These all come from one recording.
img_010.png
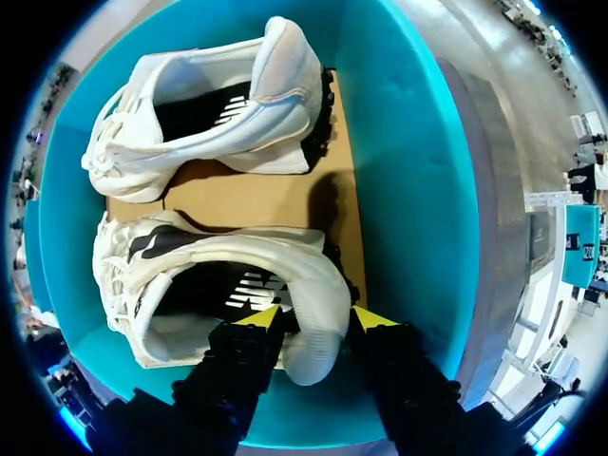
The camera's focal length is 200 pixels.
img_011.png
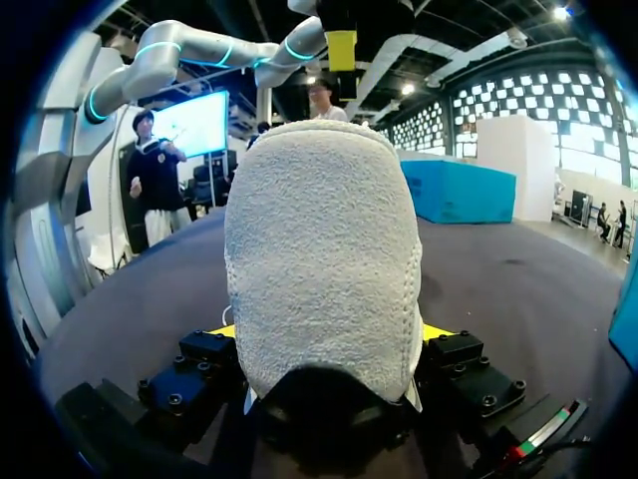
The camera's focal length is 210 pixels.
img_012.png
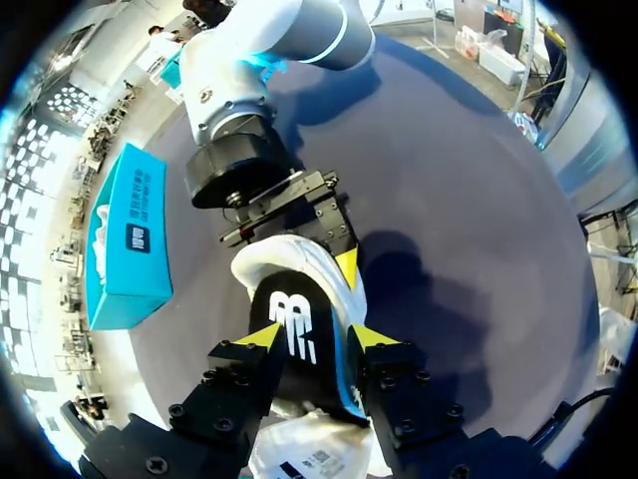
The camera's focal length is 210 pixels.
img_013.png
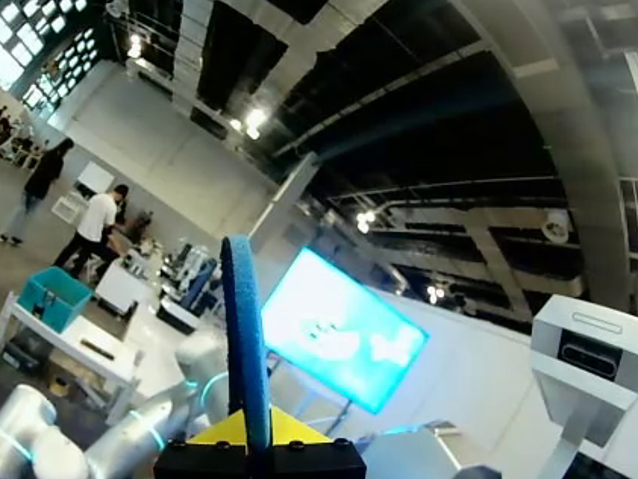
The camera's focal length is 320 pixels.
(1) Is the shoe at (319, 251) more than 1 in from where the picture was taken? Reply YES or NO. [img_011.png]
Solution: YES
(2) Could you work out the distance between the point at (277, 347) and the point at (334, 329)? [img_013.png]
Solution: 14.3 in
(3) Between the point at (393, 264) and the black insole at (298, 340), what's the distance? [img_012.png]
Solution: 5.2 in
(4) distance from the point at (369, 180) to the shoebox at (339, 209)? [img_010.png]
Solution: 1.8 in
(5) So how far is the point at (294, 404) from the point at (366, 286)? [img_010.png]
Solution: 5.0 in
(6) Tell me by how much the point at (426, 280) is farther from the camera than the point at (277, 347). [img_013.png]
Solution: 232.9 in
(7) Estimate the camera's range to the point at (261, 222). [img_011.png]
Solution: 2.4 in
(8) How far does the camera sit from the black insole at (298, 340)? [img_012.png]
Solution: 4.8 in
